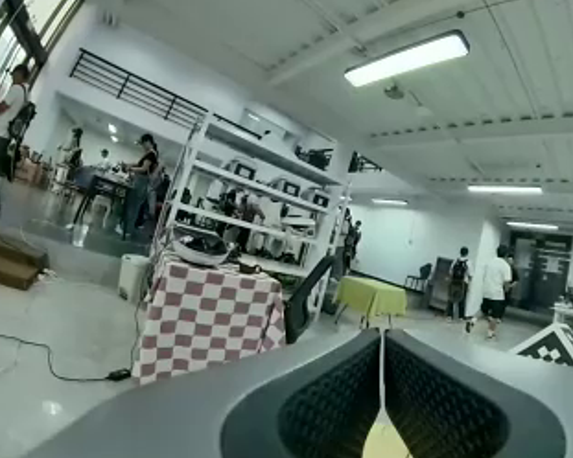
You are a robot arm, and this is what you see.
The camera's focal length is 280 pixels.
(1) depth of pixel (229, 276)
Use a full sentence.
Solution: Along the camera's viewing axis, pixel (229, 276) is 150.4 cm out.
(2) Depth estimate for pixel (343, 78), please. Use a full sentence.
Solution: Pixel (343, 78) is at a depth of 303.5 cm.
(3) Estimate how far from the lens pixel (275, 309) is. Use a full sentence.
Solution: The z-distance from the camera to pixel (275, 309) is 162.0 cm.
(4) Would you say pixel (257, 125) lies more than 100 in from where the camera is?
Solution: Yes
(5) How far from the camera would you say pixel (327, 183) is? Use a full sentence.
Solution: The range from the camera to pixel (327, 183) is 395.8 cm.
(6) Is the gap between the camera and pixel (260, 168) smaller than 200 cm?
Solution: No
